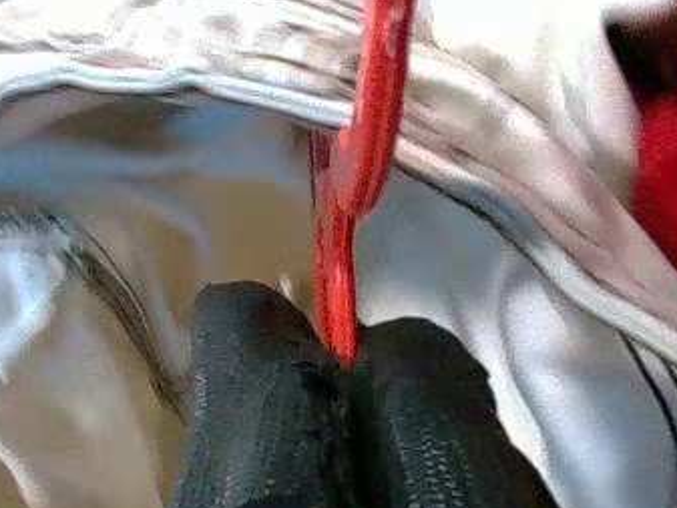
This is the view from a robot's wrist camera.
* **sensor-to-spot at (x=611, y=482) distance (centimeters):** 14
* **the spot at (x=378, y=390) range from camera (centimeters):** 8
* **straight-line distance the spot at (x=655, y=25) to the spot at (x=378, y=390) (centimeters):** 15
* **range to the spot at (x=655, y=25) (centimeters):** 19
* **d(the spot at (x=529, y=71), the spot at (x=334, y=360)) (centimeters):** 17
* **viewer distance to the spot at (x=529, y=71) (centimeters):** 23
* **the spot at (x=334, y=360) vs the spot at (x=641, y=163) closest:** spot at (x=334, y=360)
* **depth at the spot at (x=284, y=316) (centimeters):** 9
